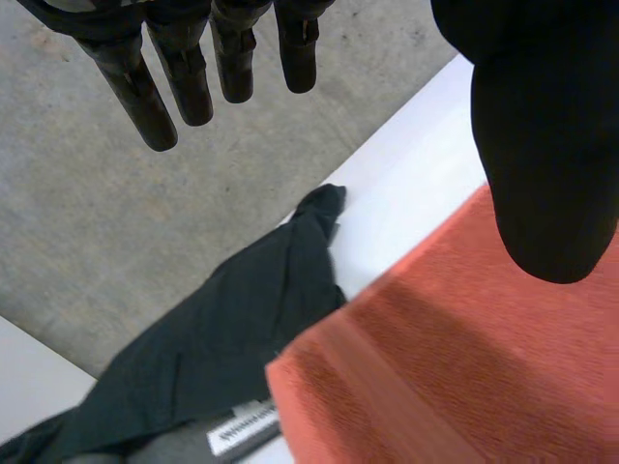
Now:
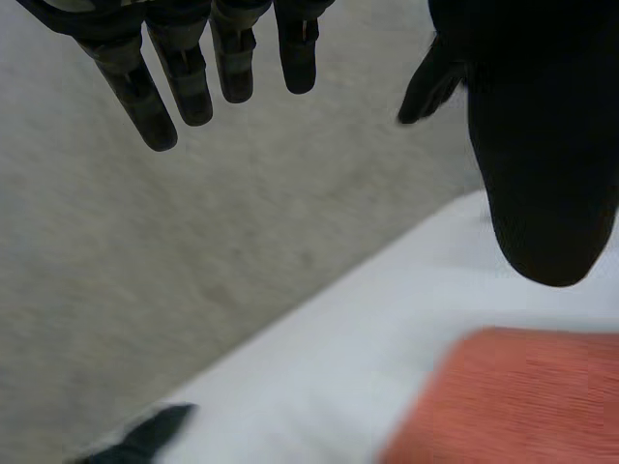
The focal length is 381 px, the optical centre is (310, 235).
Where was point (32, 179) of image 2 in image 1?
out of view
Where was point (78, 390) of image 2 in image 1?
[230, 197]
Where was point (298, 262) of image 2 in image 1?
[410, 41]
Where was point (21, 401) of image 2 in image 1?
[188, 211]
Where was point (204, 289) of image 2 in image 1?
[320, 85]
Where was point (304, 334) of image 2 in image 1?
[442, 102]
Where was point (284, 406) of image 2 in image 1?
[461, 145]
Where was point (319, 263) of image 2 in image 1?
[432, 40]
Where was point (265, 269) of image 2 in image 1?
[377, 54]
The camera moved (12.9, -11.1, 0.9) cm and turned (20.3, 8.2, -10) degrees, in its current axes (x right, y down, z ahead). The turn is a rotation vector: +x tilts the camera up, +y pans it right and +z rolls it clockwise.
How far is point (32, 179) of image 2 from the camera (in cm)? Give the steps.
Same point in image 1: out of view, so can't triangulate
Estimated depth ≈ 55.9 cm
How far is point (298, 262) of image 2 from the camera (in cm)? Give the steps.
Same point in image 1: (410, 41)
Lens distortion: small
With the camera's turn undone = (410, 41) rotated by (-20.3, -8.2, 10) degrees = (364, 206)
Shift in x = 364 − 298 = 66 px
Pixels from centre = 364 − 310 = 54 px
Depth = (focal length × move right − pixels from centre × move ahead) ÷ shift = (381 × 12.9 − 54 × 0.9) ÷ 66 = (4914.9 − 48.6) ÷ 66 = 4866.3 ÷ 66 = 73.7 cm
